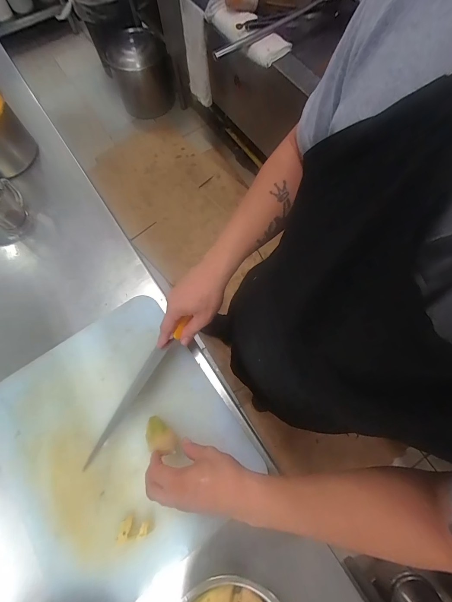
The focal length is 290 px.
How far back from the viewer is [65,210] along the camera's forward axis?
660mm

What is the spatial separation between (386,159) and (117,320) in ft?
1.527

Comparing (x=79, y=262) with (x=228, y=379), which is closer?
(x=79, y=262)

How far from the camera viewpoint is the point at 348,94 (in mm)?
240

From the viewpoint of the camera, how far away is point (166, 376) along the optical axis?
508 millimetres

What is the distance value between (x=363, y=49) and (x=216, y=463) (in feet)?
1.469

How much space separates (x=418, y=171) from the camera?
187 millimetres

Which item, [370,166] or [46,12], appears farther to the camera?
[46,12]

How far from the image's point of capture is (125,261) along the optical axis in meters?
0.617

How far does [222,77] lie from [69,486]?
1.368 m

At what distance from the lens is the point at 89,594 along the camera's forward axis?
0.418 meters

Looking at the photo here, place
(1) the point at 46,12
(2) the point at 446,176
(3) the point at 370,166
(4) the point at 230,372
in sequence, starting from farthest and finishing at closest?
(1) the point at 46,12, (4) the point at 230,372, (3) the point at 370,166, (2) the point at 446,176

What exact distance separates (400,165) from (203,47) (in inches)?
52.26

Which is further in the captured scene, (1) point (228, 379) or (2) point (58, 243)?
(1) point (228, 379)

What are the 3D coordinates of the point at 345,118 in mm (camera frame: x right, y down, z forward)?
(100, -153, 243)

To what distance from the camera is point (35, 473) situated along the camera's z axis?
454 mm

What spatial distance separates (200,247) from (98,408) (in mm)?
1217

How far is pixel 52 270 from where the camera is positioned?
0.616 metres

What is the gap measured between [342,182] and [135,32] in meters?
1.947

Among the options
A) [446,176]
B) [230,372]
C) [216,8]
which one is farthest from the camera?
[230,372]

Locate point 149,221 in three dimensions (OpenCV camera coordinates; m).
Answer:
(-0.421, -0.440, 1.600)

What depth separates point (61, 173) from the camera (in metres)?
0.730

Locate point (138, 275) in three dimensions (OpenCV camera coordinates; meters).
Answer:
(-0.180, -0.052, 0.596)
